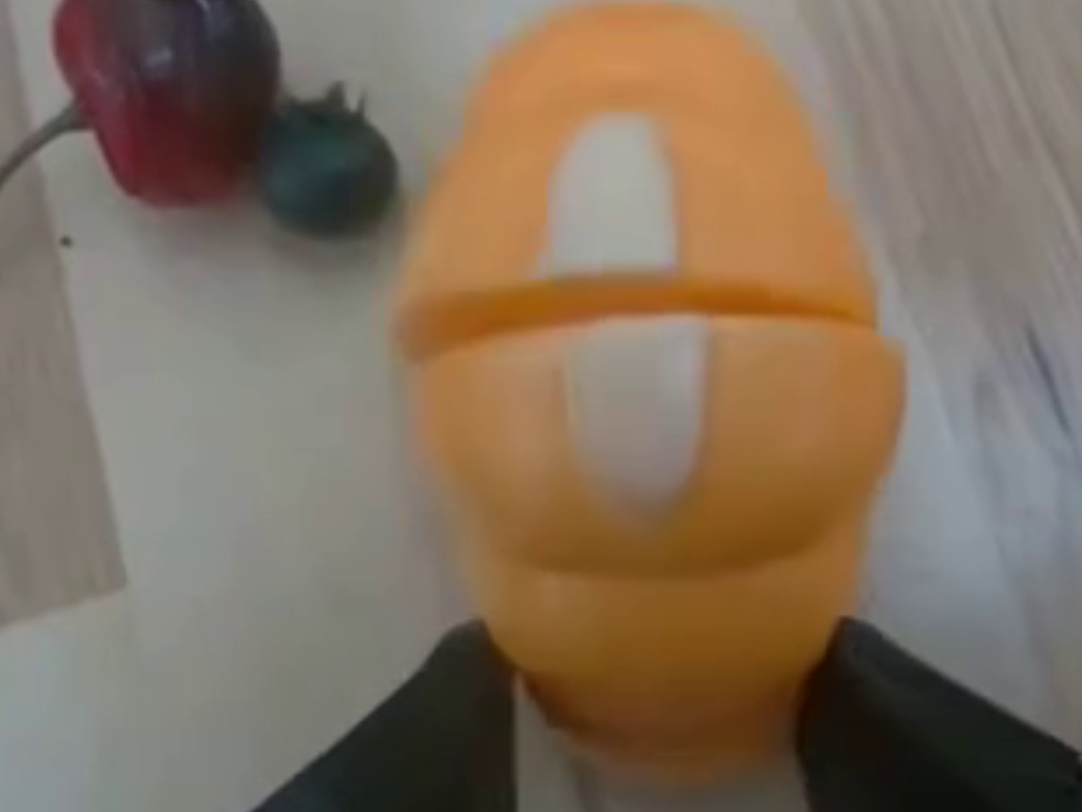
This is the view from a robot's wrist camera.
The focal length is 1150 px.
1. Please work out how wide the dark berry is. Answer in inches. Leave out the unit.
0.5
2. Compare the depth of the small segmented toy fruit and the stem. Which is farther?
stem
3. How far is the dark berry near (327, 169) located from the small segmented toy fruit near (649, 397) in inches? Leave out the unit.
1.8
